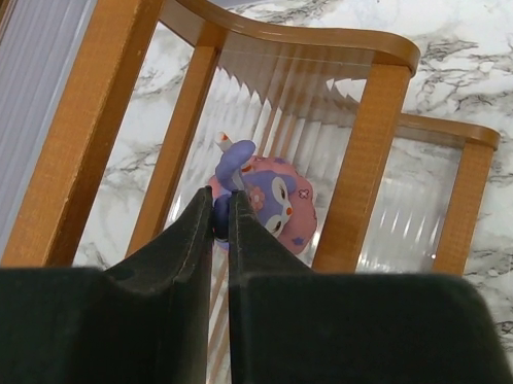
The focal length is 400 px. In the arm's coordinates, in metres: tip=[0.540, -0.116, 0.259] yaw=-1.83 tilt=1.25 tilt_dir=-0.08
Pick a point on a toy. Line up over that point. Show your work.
Toy: at (280, 195)
Spot straight below the gripper: (225, 200)
Gap right in the picture: about 0.006 m
Gap up in the picture: about 0.009 m
Picture right, in the arm's axes = (cos(yaw), sin(yaw)) = (cos(-1.83), sin(-1.83)) = (-0.256, -0.967)
Picture up, in the arm's axes = (-sin(yaw), cos(yaw)) = (0.967, -0.256)
Move = gap right * picture right + gap up * picture up = 0.006 * (-0.256, -0.967) + 0.009 * (0.967, -0.256) = (0.007, -0.008) m
Goal = tip + move = (0.540, -0.116) + (0.007, -0.008) = (0.547, -0.124) m
Length of the move = sqrt(0.007^2 + (-0.008)^2) = 0.011 m
Already lined up (within 0.02 m)? 0.011 < 0.02, so yes
